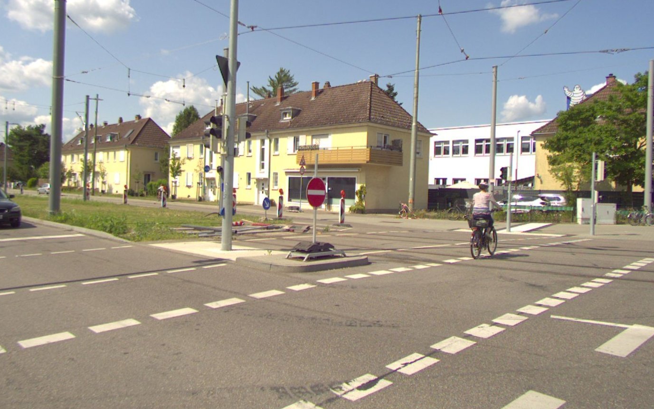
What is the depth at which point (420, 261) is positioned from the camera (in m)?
10.5

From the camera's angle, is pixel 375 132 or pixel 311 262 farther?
pixel 375 132

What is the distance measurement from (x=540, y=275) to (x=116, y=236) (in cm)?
1053

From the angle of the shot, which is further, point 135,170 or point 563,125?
point 135,170

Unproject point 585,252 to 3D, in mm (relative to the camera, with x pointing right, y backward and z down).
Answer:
(6852, -13436, 1205)

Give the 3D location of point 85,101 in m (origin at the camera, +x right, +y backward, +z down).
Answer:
(-20.06, -37.07, -8.16)

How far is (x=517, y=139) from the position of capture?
2442 inches

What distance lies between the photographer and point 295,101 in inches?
1686

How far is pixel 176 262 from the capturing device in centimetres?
887

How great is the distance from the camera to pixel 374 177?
114 feet

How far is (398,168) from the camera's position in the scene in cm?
3690

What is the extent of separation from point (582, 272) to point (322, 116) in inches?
1165

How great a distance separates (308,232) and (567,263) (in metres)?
8.66

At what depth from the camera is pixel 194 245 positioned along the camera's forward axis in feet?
37.8

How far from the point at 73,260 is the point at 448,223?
63.0 ft

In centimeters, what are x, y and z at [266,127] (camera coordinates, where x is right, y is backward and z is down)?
(-534, -4110, -653)

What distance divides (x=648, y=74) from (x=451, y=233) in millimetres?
19386

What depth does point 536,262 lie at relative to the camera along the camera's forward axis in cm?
1085

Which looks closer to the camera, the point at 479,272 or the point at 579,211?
the point at 479,272

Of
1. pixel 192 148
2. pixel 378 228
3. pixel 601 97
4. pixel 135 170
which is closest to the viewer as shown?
pixel 378 228

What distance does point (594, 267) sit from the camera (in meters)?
10.5

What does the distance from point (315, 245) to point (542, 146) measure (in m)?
31.2

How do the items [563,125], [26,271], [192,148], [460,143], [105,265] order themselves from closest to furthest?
1. [26,271]
2. [105,265]
3. [563,125]
4. [192,148]
5. [460,143]
